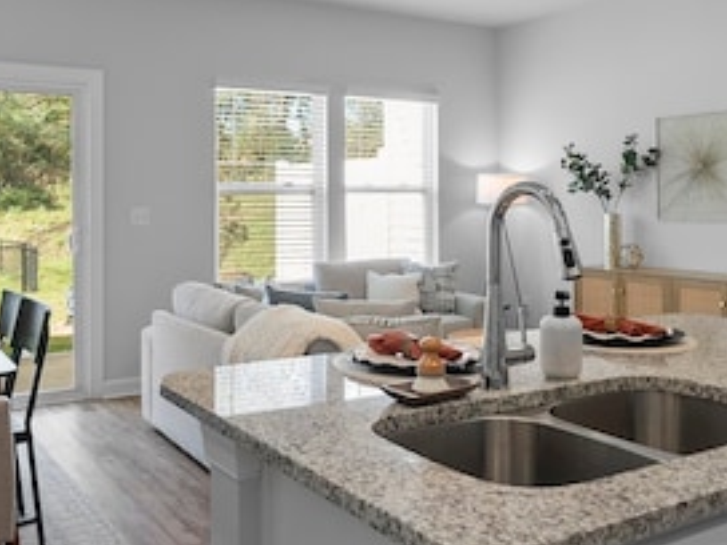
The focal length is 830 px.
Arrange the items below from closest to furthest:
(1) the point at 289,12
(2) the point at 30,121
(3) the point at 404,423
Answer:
1. (3) the point at 404,423
2. (2) the point at 30,121
3. (1) the point at 289,12

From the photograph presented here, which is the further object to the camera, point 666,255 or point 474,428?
point 666,255

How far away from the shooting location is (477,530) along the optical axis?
3.20 ft

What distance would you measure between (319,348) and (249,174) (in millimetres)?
2991

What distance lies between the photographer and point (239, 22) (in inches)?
224

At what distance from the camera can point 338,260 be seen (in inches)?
249

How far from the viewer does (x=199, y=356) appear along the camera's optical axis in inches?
154

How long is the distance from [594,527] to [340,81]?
5548 millimetres

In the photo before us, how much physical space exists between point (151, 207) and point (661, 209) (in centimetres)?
348

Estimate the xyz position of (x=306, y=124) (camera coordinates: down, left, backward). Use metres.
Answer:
(-1.13, 0.44, -6.17)

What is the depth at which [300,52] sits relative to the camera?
5997 millimetres

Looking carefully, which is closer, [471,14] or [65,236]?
[65,236]

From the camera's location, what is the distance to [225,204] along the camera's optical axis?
584cm

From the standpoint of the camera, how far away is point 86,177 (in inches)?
204

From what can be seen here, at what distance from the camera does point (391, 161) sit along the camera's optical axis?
6649 millimetres

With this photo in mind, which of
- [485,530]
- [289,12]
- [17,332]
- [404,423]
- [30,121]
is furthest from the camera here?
[289,12]

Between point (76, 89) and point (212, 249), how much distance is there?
1.39 metres

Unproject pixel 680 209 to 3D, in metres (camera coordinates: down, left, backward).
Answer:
(-0.44, -2.14, -5.65)

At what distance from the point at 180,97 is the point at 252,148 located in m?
0.67

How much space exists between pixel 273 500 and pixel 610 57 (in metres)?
5.41

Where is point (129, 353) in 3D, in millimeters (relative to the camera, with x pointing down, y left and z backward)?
(509, 1516, -5410)

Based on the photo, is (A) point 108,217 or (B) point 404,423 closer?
(B) point 404,423

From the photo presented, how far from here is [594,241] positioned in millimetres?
6240
